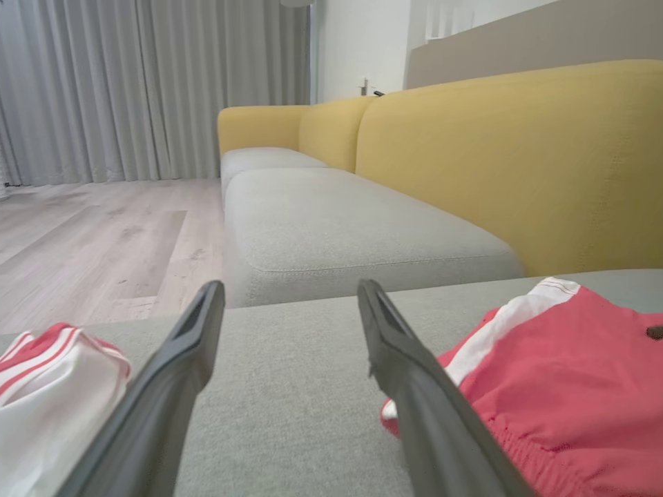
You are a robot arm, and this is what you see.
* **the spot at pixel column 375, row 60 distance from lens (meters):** 2.1
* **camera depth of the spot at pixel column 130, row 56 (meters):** 2.9
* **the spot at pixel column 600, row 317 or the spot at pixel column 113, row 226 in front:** spot at pixel column 600, row 317
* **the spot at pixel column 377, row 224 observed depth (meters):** 0.7
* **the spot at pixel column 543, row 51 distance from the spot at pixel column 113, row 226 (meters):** 2.1
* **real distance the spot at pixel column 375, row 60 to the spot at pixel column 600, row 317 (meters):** 2.1
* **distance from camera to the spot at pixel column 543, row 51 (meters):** 1.1
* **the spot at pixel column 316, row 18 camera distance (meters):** 3.1
